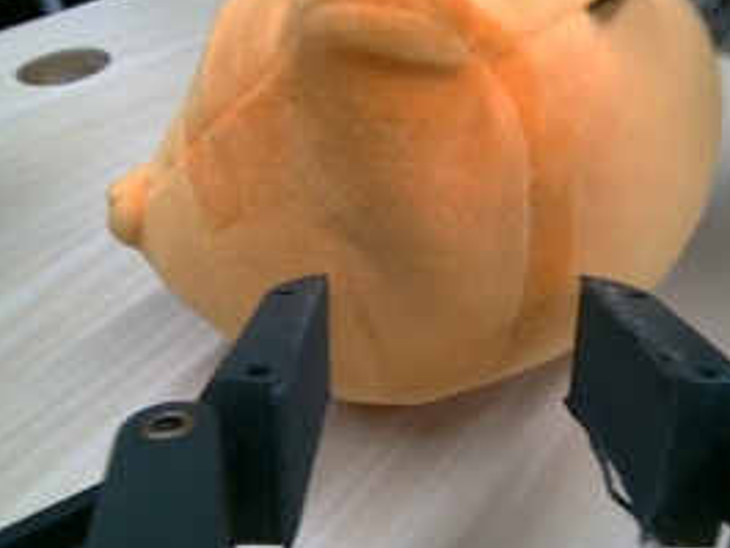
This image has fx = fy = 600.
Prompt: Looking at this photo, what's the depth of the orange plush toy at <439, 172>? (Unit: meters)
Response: approximately 0.110 m

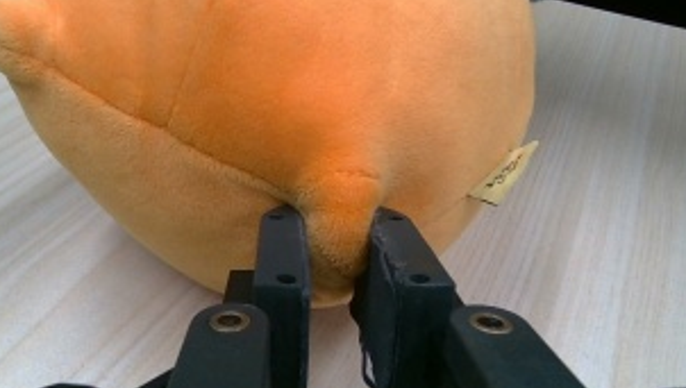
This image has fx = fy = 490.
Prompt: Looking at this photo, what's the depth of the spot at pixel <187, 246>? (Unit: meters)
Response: approximately 0.109 m

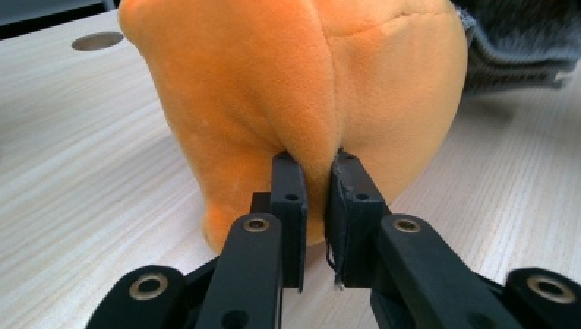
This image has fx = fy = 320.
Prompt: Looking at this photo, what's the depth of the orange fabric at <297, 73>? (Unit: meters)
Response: approximately 0.096 m

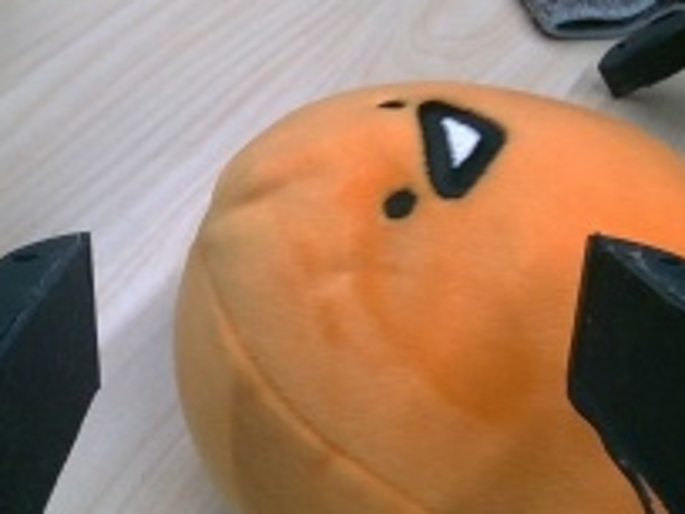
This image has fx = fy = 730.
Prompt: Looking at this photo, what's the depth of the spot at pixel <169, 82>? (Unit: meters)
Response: approximately 0.280 m

